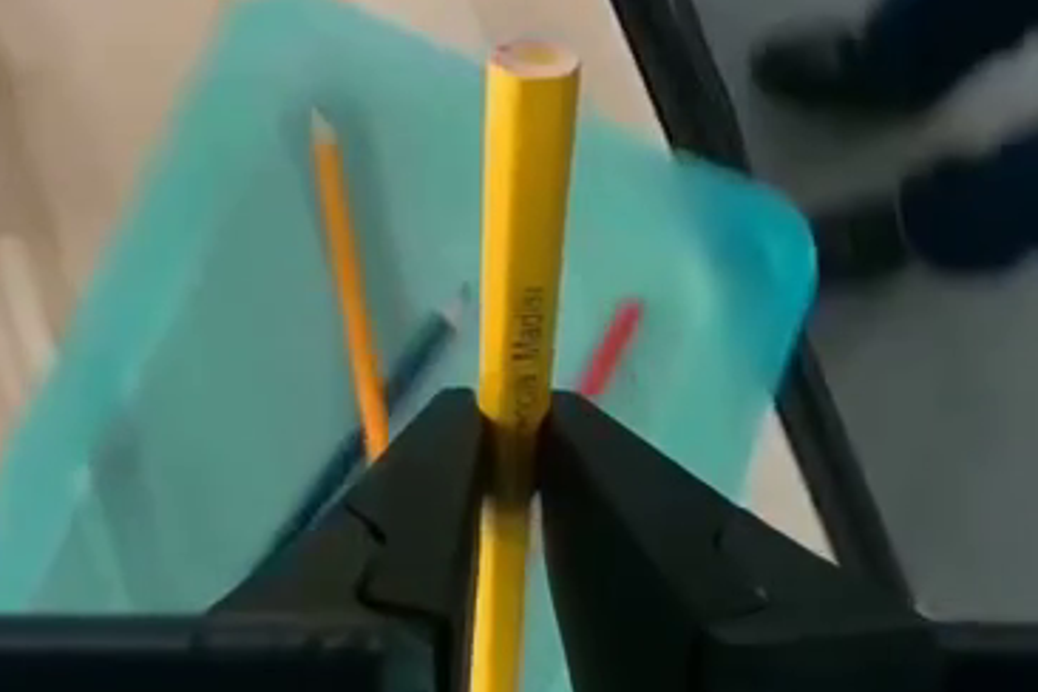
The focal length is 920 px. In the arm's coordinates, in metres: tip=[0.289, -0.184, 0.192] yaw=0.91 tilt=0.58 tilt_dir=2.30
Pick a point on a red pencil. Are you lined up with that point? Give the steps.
Red pencil: pixel (608, 350)
Where the gripper would land: (403, 468)
Error right in the image ≈ 0.072 m
Error up in the image ≈ 0.041 m
Image right, in the arm's axes = (cos(yaw), sin(yaw)) = (cos(0.91), sin(0.91)) = (0.614, 0.790)
Image up, in the arm's axes = (-sin(yaw), cos(yaw)) = (-0.790, 0.614)
Move = error right × image right + error up × image up = 0.072 × (0.614, 0.790) + 0.041 × (-0.790, 0.614) = (0.012, 0.082) m
New position = tip + move = (0.289, -0.184) + (0.012, 0.082) = (0.301, -0.102) m
Distance to move = √(0.012² + 0.082²) = 0.083 m
Lined up (within 0.02 m)? 0.083 ≥ 0.02, so no
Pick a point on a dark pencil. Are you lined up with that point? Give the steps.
Dark pencil: pixel (395, 395)
Where the gripper would land: (403, 468)
Error right in the image ≈ -0.003 m
Error up in the image ≈ 0.024 m
Image right, in the arm's axes = (cos(yaw), sin(yaw)) = (cos(0.91), sin(0.91)) = (0.614, 0.790)
Image up, in the arm's axes = (-sin(yaw), cos(yaw)) = (-0.790, 0.614)
Move = error right × image right + error up × image up = -0.003 × (0.614, 0.790) + 0.024 × (-0.790, 0.614) = (-0.021, 0.012) m
New position = tip + move = (0.289, -0.184) + (-0.021, 0.012) = (0.268, -0.172) m
Distance to move = √((-0.021)² + 0.012²) = 0.024 m
Lined up (within 0.02 m)? 0.024 ≥ 0.02, so no
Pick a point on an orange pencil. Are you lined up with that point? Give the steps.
Orange pencil: pixel (350, 299)
Where the gripper would land: (403, 468)
Error right in the image ≈ -0.019 m
Error up in the image ≈ 0.056 m
Image right, in the arm's axes = (cos(yaw), sin(yaw)) = (cos(0.91), sin(0.91)) = (0.614, 0.790)
Image up, in the arm's axes = (-sin(yaw), cos(yaw)) = (-0.790, 0.614)
Move = error right × image right + error up × image up = -0.019 × (0.614, 0.790) + 0.056 × (-0.790, 0.614) = (-0.056, 0.019) m
New position = tip + move = (0.289, -0.184) + (-0.056, 0.019) = (0.233, -0.165) m
Distance to move = √((-0.056)² + 0.019²) = 0.059 m
Lined up (within 0.02 m)? 0.059 ≥ 0.02, so no
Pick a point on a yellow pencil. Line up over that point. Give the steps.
Yellow pencil: pixel (523, 225)
Where the gripper would land: (403, 468)
Error right in the image ≈ -0.005 m (measured in the arm's xy plane; from this camera angle, the point appears right of the landing spot)
Error up in the image ≈ 0.019 m
Image right, in the arm's axes = (cos(yaw), sin(yaw)) = (cos(0.91), sin(0.91)) = (0.614, 0.790)
Image up, in the arm's axes = (-sin(yaw), cos(yaw)) = (-0.790, 0.614)
Move = error right × image right + error up × image up = -0.005 × (0.614, 0.790) + 0.019 × (-0.790, 0.614) = (-0.018, 0.008) m
New position = tip + move = (0.289, -0.184) + (-0.018, 0.008) = (0.271, -0.176) m
Distance to move = √((-0.018)² + 0.008²) = 0.01970 m
Already lined up (within 0.02 m)? 0.01970 < 0.02, so yes
